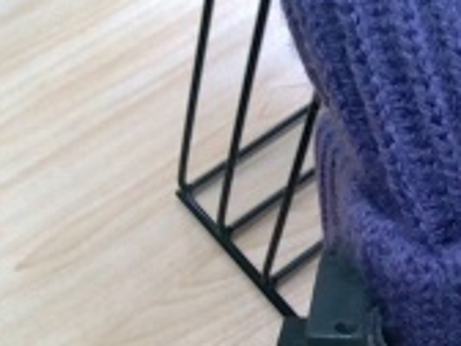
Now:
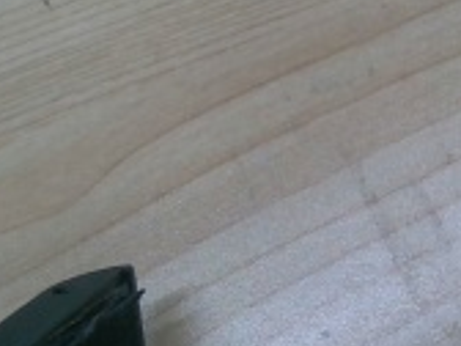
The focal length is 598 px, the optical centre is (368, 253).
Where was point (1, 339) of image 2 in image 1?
on the gripper
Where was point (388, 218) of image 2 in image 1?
out of view
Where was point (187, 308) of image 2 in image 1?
out of view
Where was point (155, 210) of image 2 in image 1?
out of view
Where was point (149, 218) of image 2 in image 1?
out of view
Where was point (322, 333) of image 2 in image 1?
out of view
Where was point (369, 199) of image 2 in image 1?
out of view
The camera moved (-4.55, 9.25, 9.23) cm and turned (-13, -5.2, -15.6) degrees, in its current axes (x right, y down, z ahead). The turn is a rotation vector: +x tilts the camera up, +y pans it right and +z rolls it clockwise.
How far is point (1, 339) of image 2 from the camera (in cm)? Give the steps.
In image 1: it moves with the camera, so can't triangulate
Estimated depth ≈ 6.6 cm
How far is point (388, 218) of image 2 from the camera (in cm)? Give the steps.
In image 1: out of view, so can't triangulate
Estimated depth ≈ 10.7 cm
